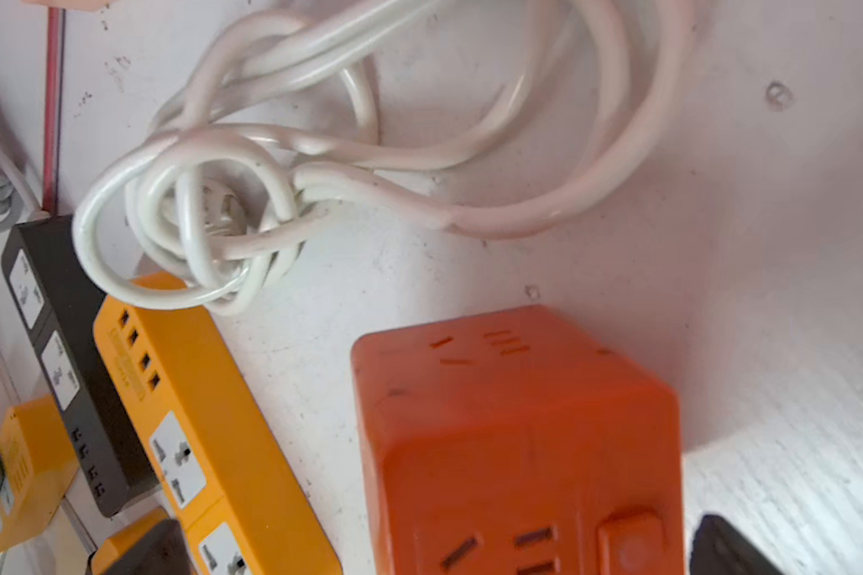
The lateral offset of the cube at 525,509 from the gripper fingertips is 1.4 cm to the right.
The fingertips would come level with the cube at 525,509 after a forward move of 0.8 cm.
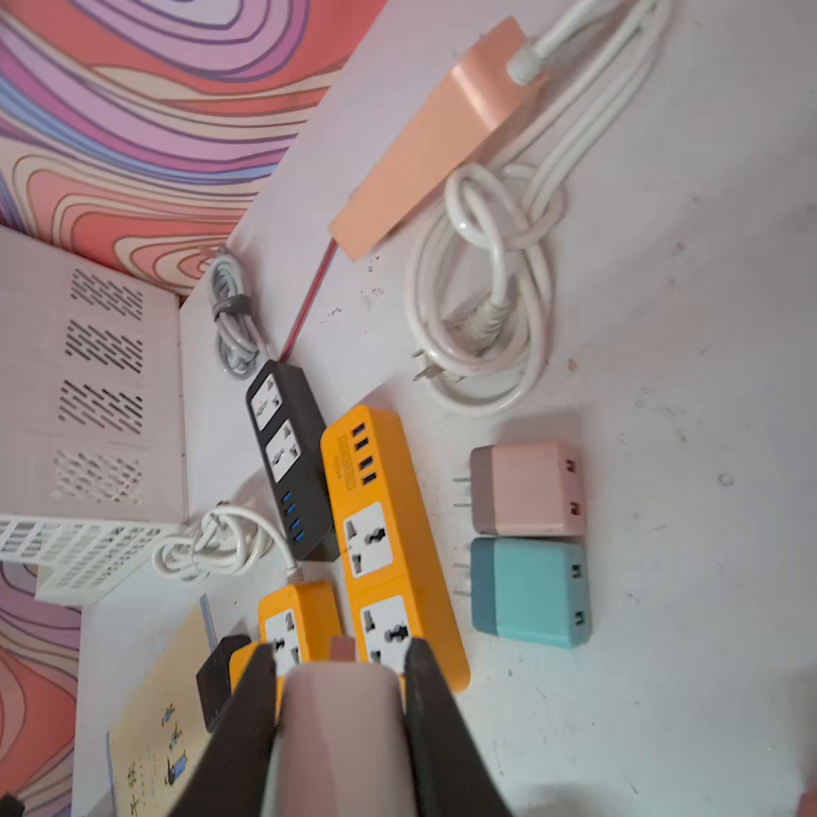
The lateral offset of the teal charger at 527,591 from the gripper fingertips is 8.4 cm to the right.
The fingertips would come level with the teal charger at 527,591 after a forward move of 9.0 cm.
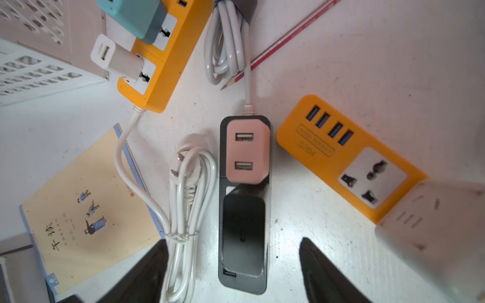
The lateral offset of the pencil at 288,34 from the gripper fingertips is 5.3 cm to the right.
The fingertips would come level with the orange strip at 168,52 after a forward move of 14.8 cm.
